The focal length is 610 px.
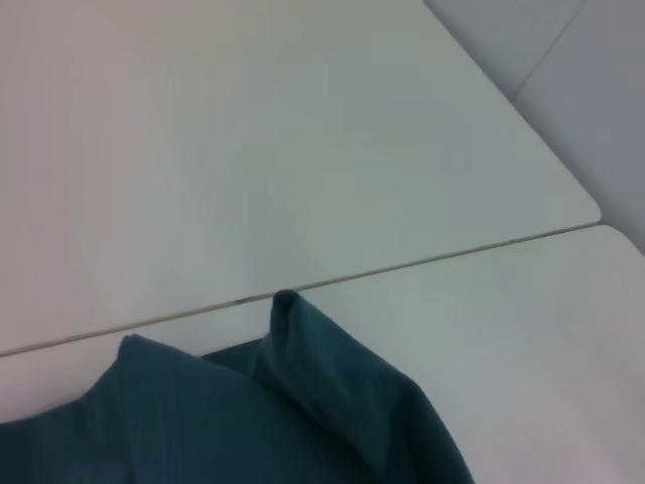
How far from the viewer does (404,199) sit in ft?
1.810

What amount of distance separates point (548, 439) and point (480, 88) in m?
0.440

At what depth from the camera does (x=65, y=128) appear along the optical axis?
1.490 feet

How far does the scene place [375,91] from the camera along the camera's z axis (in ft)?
2.115

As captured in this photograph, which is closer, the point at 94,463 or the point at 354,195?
the point at 94,463

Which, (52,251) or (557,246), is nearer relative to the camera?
(52,251)

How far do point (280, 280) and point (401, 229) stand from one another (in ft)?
0.446

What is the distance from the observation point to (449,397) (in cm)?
43.0

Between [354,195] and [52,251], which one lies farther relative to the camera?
[354,195]

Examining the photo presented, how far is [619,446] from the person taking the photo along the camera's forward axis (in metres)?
0.462

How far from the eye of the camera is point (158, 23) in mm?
576

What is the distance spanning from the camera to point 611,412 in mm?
481

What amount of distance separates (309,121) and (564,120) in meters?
0.313

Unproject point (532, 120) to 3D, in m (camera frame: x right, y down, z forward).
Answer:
(0.256, -0.148, 0.729)

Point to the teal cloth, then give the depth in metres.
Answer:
(302,402), 0.373 metres

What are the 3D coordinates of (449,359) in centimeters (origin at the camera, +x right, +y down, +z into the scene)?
(9.9, 8.4, 45.3)

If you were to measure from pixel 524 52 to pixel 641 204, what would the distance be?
217mm

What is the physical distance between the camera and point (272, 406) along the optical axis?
0.365 meters
